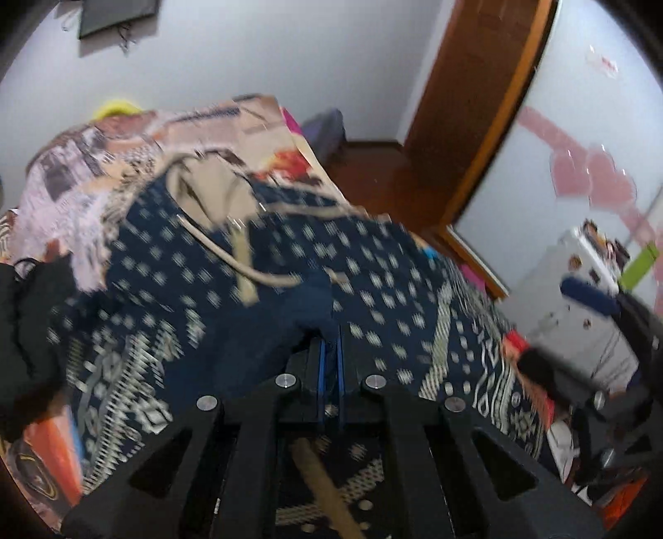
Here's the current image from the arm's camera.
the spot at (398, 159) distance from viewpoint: 191 cm
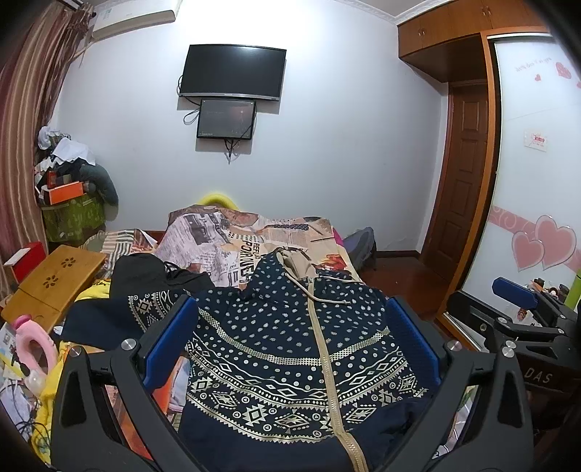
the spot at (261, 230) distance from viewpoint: 93 cm
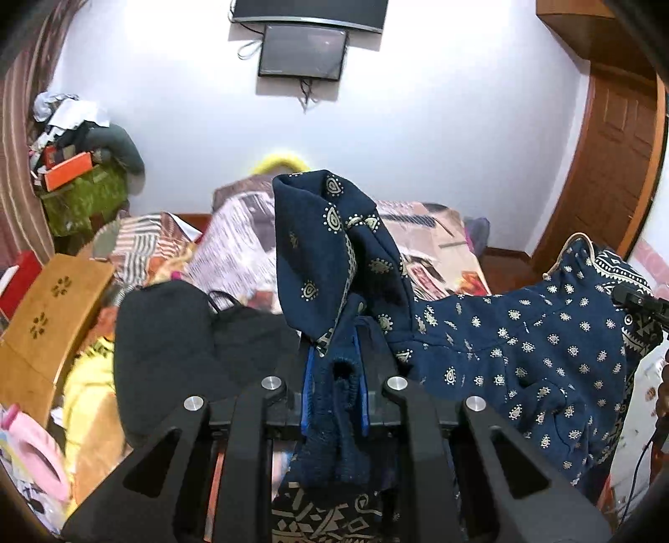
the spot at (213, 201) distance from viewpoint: 58 cm
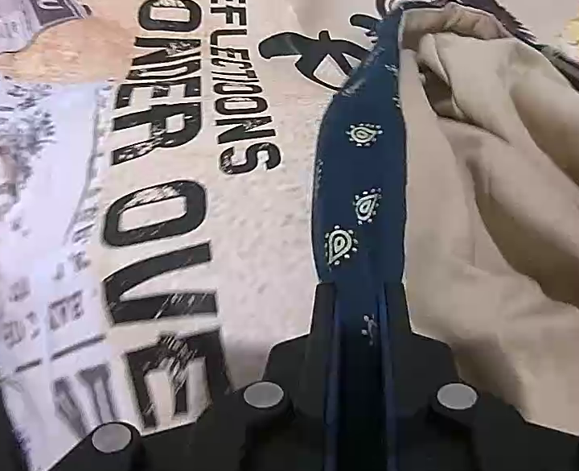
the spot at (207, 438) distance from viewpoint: 7 cm
